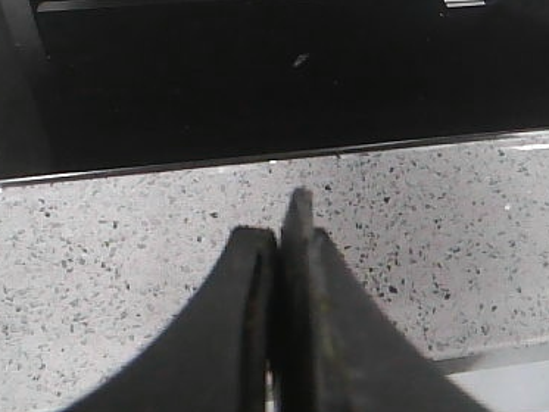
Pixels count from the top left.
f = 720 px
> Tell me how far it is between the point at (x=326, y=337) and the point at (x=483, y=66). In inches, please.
10.3 inches
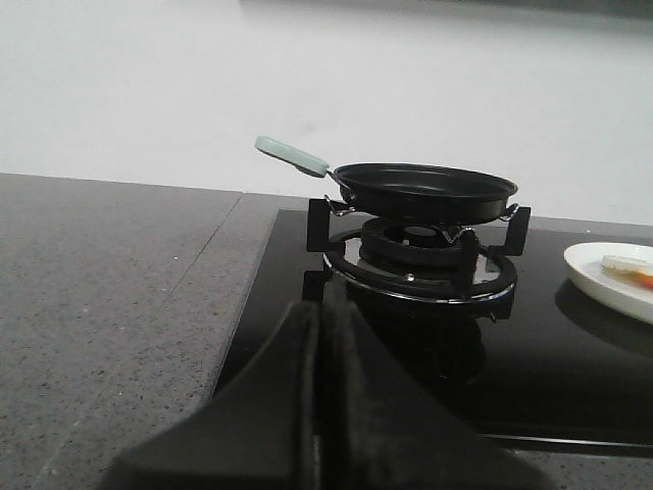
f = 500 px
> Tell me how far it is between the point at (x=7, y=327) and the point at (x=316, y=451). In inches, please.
12.5 inches
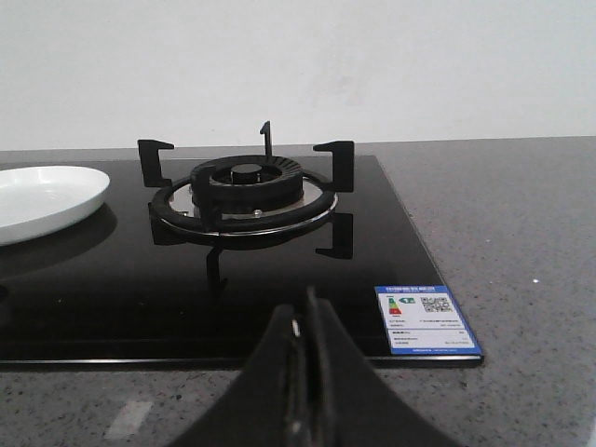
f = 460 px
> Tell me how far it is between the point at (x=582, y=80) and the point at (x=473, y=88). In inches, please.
6.2 inches
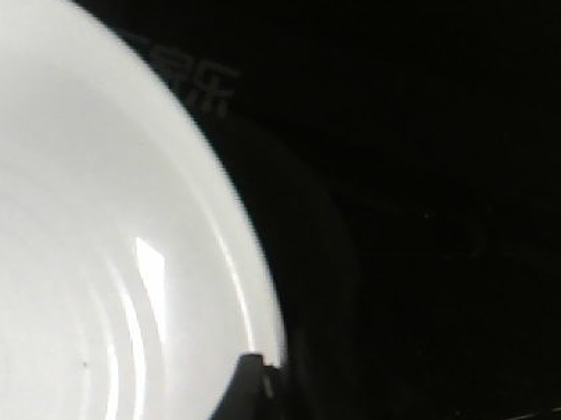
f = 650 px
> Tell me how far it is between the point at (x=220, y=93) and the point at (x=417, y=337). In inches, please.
3.6 inches
